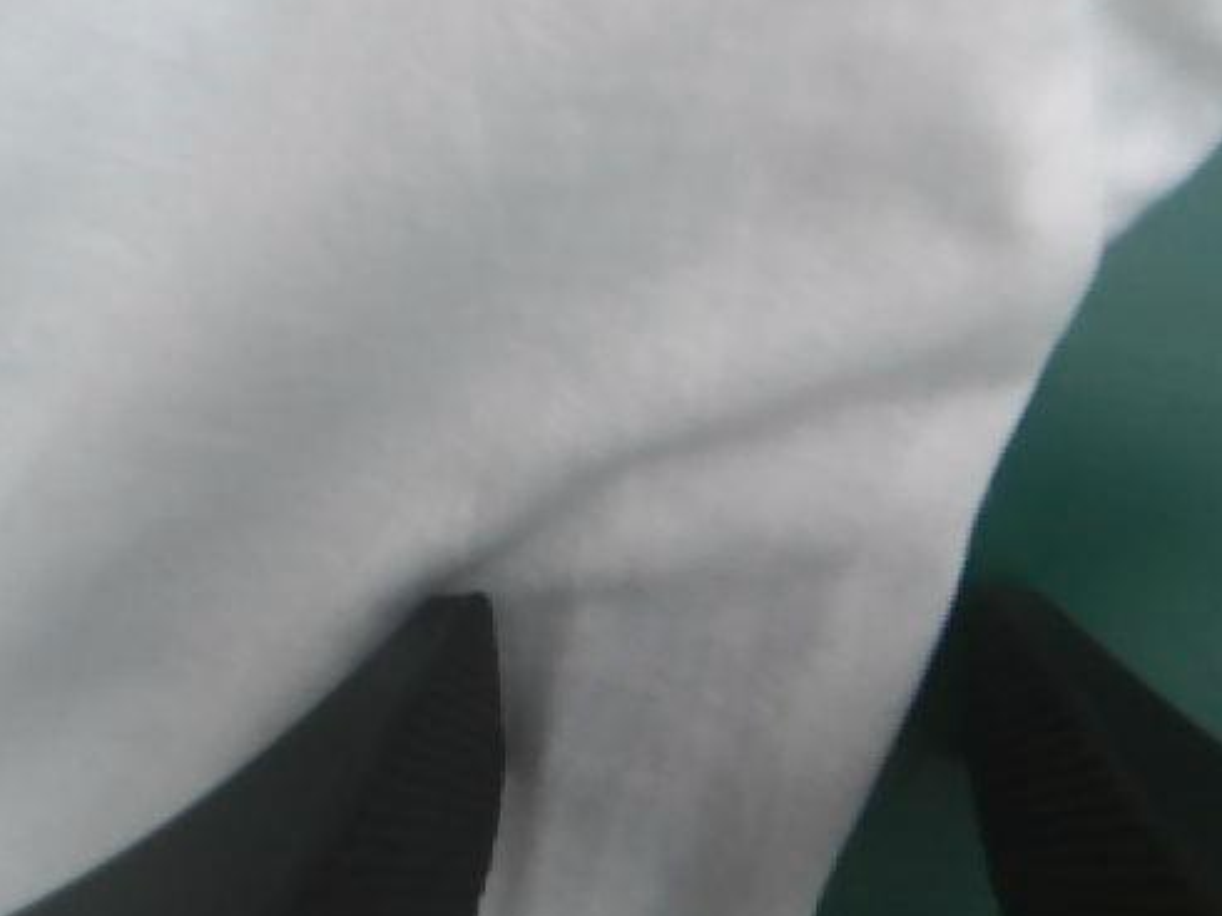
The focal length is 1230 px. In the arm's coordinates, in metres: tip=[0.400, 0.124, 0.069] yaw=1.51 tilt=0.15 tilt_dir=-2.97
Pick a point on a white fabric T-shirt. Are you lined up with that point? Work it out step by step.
White fabric T-shirt: pixel (578, 220)
Where the gripper would land: (720, 678)
Error right in the picture ≈ -0.013 m
Error up in the picture ≈ 0.046 m
Picture right, in the arm's axes = (cos(yaw), sin(yaw)) = (cos(1.51), sin(1.51)) = (0.061, 0.998)
Picture up, in the arm's axes = (-sin(yaw), cos(yaw)) = (-0.998, 0.061)
Move = error right × picture right + error up × picture up = -0.013 × (0.061, 0.998) + 0.046 × (-0.998, 0.061) = (-0.047, -0.010) m
Target = tip + move = (0.400, 0.124) + (-0.047, -0.010) = (0.353, 0.114) m
Distance to move = √((-0.047)² + (-0.010)²) = 0.048 m
Lined up (within 0.02 m)? 0.048 ≥ 0.02, so no
